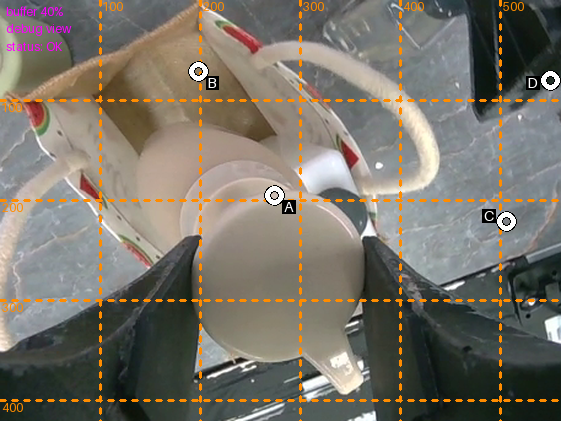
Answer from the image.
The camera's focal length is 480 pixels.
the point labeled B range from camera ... 426mm
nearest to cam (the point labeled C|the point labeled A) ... the point labeled A
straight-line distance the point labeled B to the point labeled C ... 358mm
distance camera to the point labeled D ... 165mm
